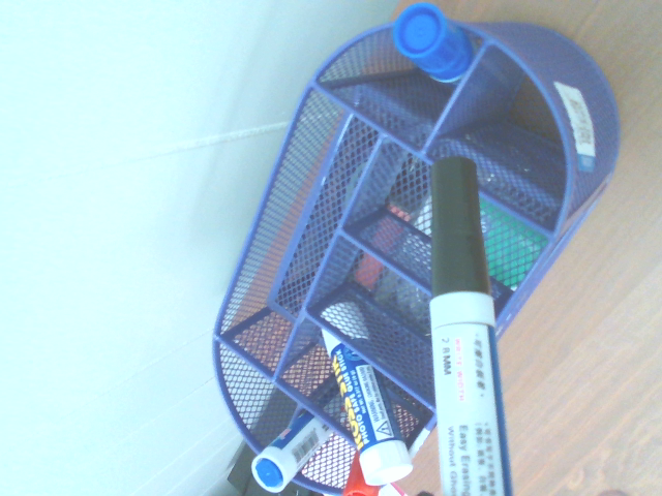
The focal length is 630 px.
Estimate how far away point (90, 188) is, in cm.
28.4
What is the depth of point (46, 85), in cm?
22.7
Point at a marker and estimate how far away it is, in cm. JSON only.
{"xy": [274, 467], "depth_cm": 27.5}
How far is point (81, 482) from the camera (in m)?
0.498
